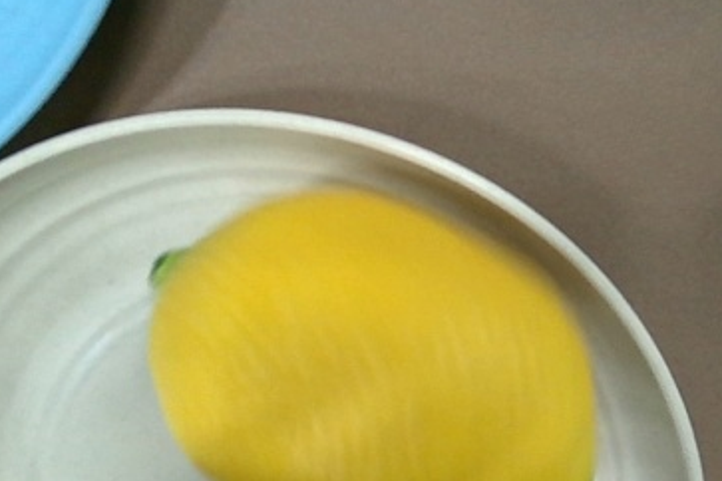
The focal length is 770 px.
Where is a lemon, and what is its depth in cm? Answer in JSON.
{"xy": [370, 372], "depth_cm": 14.4}
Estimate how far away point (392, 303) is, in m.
0.145
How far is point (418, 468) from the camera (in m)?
0.148
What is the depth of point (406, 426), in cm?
14.6
